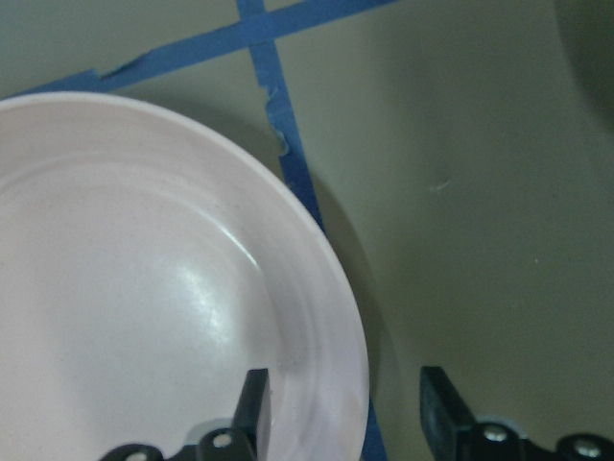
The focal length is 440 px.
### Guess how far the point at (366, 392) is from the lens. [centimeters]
15.9 centimeters

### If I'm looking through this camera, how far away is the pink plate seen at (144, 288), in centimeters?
17.8 centimeters

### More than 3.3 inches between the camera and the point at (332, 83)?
yep

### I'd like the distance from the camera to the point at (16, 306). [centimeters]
18.2 centimeters

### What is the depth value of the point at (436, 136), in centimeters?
16.5 centimeters

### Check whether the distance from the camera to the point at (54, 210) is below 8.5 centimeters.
nope

